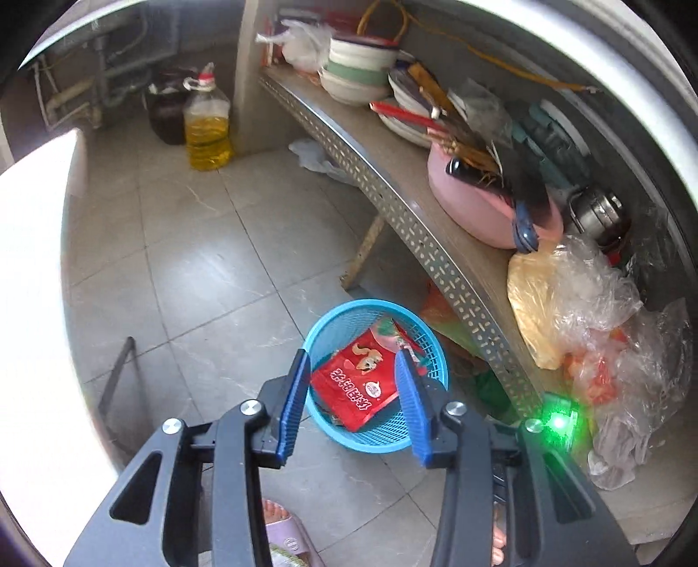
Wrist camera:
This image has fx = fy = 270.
**Is the surface at (364, 189) or the surface at (392, 408) the nearer one? Reply in plain English.**
Out of the surface at (364, 189) and the surface at (392, 408), closest to the camera is the surface at (364, 189).

**Is a pink basin visible?**
yes

**Where in the image do you see an oil bottle, and how far from the camera (in meters)?**
(205, 127), 0.646 m

**distance from camera to the surface at (370, 387)? (in meters) Reply in plain English.**
The camera is separated from the surface at (370, 387) by 0.488 m.

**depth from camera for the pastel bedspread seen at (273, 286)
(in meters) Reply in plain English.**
This photo doesn't show any pastel bedspread.

